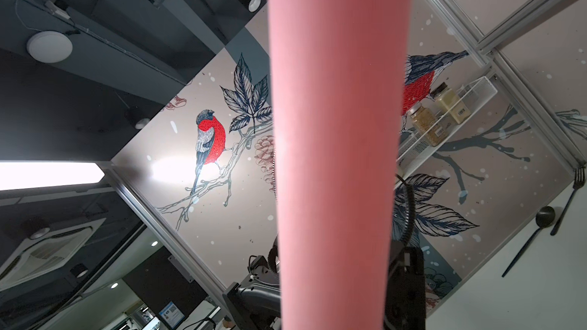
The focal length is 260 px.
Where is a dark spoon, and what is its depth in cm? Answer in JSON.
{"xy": [545, 215], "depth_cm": 64.0}
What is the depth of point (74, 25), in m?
1.82
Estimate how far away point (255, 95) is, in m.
0.78
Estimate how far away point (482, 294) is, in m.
0.63
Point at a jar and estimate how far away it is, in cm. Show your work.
Pixel: (428, 124)
Opposite edges: (411, 107), (442, 141)
Size in pixels = sqrt((442 - 411)^2 + (141 - 107)^2) = 46 px
Actual size: about 11.4 cm
Distance from the camera = focal length * actual size / size in pixels = 260 * 11.4 / 46 = 64.4 cm
